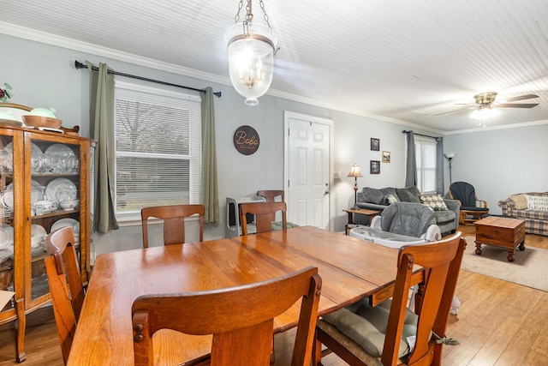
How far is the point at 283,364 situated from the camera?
1622mm

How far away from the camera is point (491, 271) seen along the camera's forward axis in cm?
319

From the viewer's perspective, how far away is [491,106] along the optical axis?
3.88 m

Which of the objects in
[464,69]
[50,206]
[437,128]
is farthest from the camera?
[437,128]

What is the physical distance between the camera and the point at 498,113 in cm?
481

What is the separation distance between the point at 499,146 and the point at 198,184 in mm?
7424

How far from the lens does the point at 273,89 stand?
3.90 metres

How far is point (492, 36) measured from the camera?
2.37 m

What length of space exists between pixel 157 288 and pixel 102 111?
2.30m

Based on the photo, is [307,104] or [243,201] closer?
[243,201]

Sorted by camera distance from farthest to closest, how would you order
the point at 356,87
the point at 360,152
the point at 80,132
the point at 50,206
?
the point at 360,152, the point at 356,87, the point at 80,132, the point at 50,206

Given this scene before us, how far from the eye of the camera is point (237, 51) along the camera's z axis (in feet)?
4.90

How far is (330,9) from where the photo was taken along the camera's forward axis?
198 centimetres

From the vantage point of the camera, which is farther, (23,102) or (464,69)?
(464,69)

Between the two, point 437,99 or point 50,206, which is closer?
point 50,206

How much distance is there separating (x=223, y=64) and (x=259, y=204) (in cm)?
192

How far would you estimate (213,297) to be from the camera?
1.64ft

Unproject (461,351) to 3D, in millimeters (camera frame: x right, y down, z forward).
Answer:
(1332, 1189, 1787)

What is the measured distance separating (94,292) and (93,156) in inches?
80.7

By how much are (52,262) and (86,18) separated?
2292 mm

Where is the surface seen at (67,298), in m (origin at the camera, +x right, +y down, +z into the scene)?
(-0.74, 0.41, 0.90)

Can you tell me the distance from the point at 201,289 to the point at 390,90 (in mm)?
4058

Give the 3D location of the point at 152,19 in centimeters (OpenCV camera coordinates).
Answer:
(-103, -140, 215)
